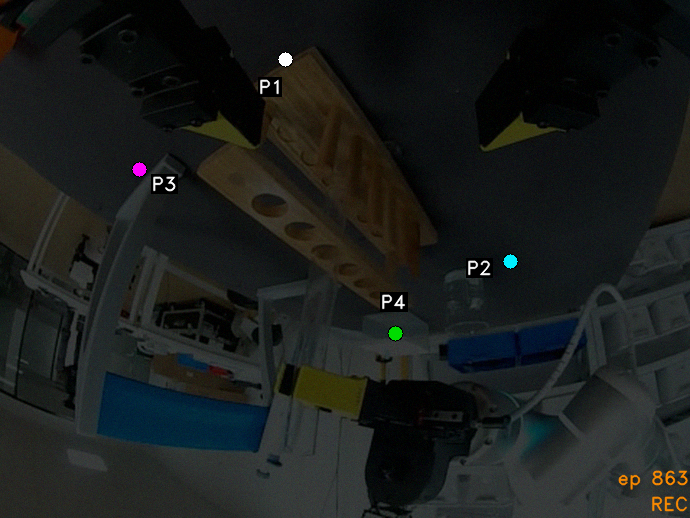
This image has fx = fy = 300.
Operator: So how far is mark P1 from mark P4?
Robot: 19.7 inches
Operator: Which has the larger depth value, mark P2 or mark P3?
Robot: mark P2
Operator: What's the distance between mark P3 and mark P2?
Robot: 19.0 inches
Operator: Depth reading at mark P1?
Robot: 6.6 inches
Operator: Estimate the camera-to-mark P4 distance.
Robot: 22.2 inches
